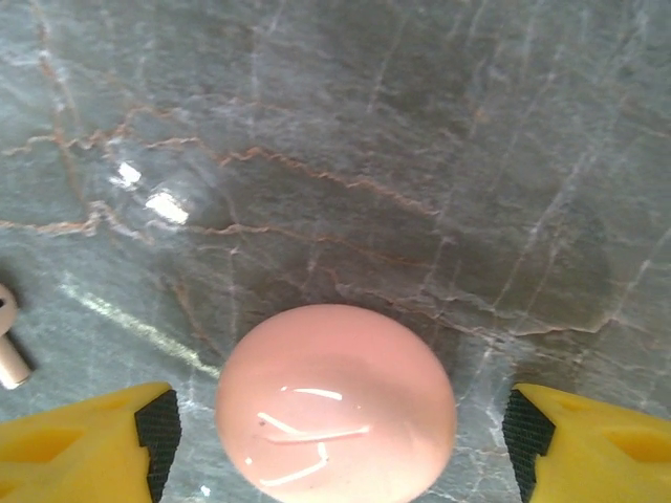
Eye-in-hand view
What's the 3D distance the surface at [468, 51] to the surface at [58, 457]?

~8.8 centimetres

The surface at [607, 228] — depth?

~7.4 centimetres

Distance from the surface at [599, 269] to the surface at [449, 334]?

~3.1 centimetres

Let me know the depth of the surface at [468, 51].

~6.4 centimetres

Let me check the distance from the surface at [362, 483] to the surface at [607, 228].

~6.7 centimetres

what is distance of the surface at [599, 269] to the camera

~7.7 centimetres

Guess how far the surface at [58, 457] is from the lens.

~6.1 centimetres

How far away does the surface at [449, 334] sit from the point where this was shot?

~8.7 centimetres

